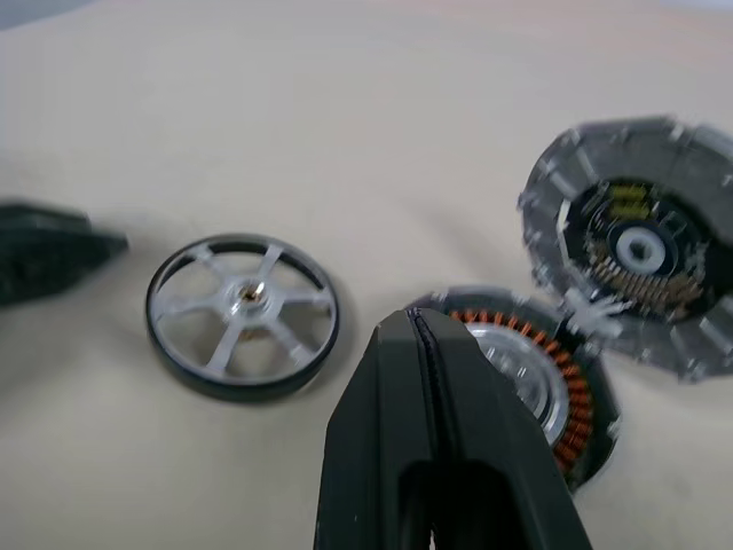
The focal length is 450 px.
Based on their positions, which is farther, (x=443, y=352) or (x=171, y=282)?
(x=171, y=282)

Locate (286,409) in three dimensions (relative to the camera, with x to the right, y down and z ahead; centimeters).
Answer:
(-3.2, 5.8, 19.0)

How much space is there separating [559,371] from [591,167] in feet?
0.258

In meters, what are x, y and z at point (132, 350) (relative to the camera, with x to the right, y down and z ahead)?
(-0.105, 0.035, 0.204)

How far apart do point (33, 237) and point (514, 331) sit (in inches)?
8.25

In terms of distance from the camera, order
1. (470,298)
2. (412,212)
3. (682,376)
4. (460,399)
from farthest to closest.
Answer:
(412,212)
(470,298)
(682,376)
(460,399)

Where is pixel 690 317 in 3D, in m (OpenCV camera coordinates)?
(0.108, 0.015, 0.147)

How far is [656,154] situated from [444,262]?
0.389ft

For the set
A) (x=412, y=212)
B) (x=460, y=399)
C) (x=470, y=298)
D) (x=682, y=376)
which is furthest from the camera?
(x=412, y=212)

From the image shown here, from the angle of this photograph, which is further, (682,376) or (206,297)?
(206,297)

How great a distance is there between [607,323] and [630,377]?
1.90 inches

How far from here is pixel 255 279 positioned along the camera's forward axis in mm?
207

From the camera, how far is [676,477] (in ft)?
0.562

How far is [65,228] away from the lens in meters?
0.199

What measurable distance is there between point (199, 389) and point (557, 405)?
14.3 centimetres

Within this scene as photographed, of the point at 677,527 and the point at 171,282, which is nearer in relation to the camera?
the point at 677,527

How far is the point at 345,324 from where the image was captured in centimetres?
21.8

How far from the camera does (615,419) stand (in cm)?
16.0

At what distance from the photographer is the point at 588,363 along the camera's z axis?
0.590 feet

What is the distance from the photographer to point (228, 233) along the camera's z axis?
0.253 m

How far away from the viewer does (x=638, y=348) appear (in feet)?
0.540

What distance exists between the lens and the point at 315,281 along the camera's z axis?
22.9 cm

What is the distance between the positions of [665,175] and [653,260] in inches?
1.24
